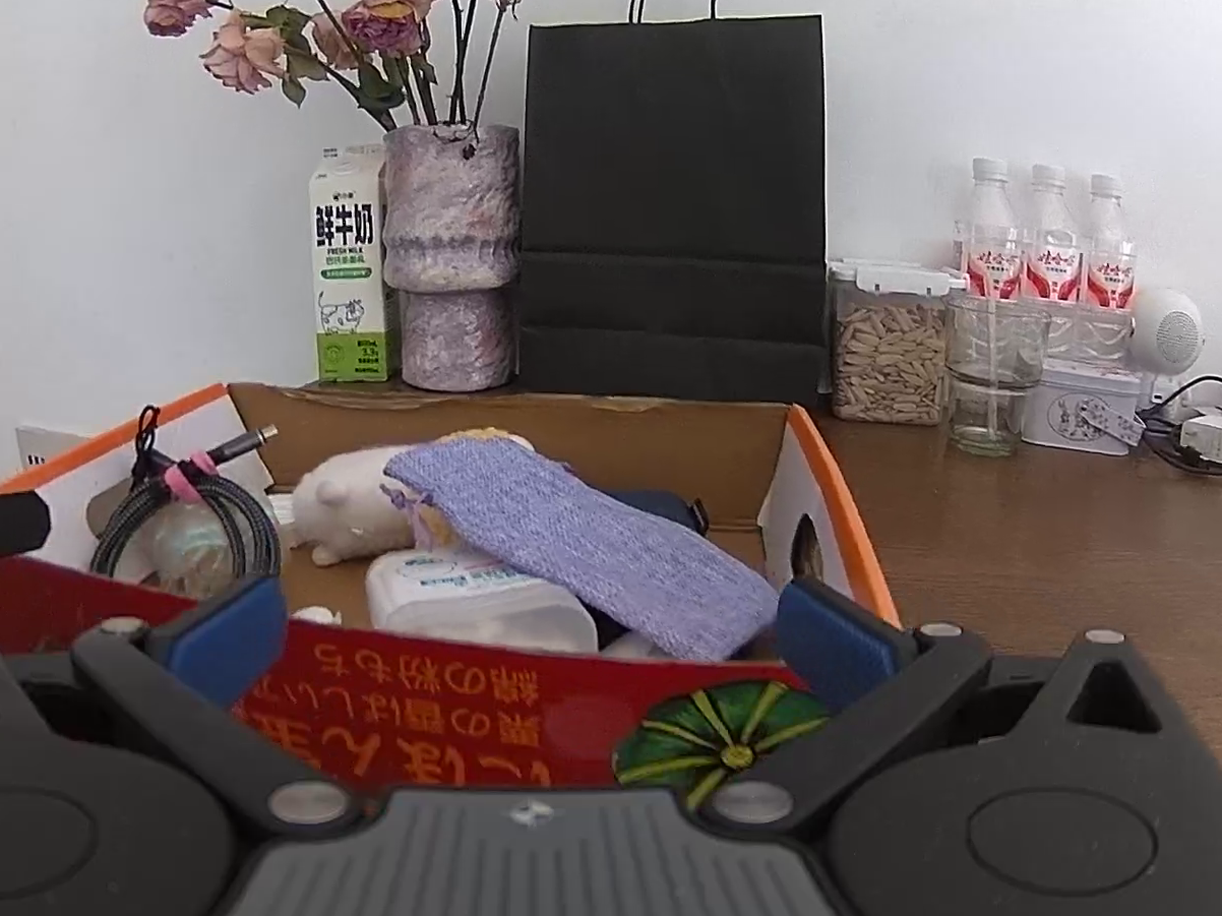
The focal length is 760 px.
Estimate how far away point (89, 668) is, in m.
0.072
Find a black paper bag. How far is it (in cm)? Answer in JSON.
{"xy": [676, 142], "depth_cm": 57.7}
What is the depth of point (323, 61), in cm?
63.2
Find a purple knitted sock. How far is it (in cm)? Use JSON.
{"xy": [524, 509], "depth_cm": 28.3}
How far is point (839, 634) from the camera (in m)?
0.103
